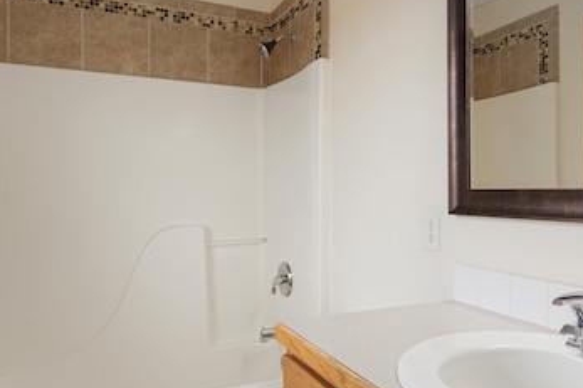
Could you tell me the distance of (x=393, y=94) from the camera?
1.67m

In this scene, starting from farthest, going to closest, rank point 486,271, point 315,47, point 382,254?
point 315,47 → point 382,254 → point 486,271

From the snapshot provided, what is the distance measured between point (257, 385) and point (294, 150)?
3.66 ft

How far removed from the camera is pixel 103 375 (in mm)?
2362

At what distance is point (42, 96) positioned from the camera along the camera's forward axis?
241cm

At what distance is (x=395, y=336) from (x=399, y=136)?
82 cm

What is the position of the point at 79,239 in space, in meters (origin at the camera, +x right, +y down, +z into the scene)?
(-1.04, 0.23, 2.46)

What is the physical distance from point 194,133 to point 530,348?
215cm

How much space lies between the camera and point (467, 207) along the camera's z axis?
130 cm

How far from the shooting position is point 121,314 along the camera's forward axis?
2.46 m

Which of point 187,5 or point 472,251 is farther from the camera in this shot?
point 187,5

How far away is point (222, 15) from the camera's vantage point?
2.76 m

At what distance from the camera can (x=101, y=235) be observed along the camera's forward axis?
250 centimetres

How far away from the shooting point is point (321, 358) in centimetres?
92

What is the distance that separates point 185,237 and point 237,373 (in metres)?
0.77

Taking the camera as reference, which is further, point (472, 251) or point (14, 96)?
point (14, 96)

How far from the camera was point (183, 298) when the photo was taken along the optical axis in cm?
257

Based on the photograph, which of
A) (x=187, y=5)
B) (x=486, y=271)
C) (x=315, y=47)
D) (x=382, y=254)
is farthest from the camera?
(x=187, y=5)

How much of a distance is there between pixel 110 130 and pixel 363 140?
1376 mm

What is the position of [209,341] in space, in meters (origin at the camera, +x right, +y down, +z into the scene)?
(-0.43, 0.79, 2.61)

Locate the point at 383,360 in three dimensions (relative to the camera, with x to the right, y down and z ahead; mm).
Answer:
(171, 305, 874)

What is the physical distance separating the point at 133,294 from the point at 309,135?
1204 mm

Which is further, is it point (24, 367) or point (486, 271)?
point (24, 367)
